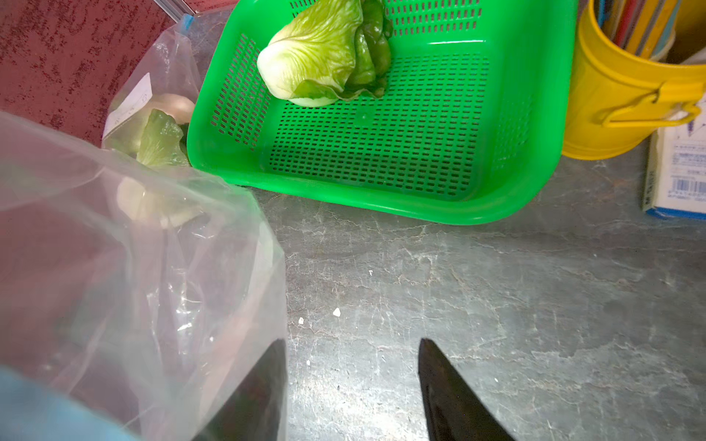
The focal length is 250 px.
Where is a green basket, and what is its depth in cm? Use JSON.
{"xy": [447, 152], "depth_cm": 28.3}
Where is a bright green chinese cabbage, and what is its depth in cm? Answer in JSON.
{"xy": [324, 60], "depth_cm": 26.9}
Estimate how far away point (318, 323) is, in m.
0.296
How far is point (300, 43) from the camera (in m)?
0.278
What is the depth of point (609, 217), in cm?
22.3
